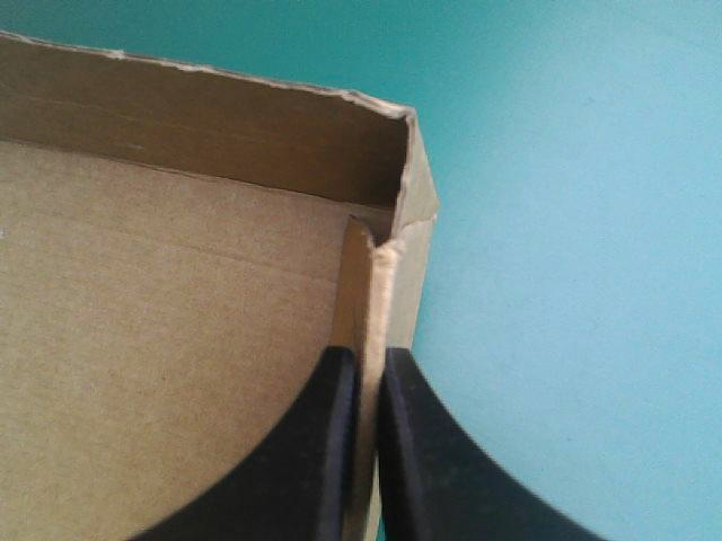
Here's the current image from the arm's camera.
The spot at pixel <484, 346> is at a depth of 0.246 metres.
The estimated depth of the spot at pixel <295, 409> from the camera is 0.092 metres.
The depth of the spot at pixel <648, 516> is 0.222 metres.
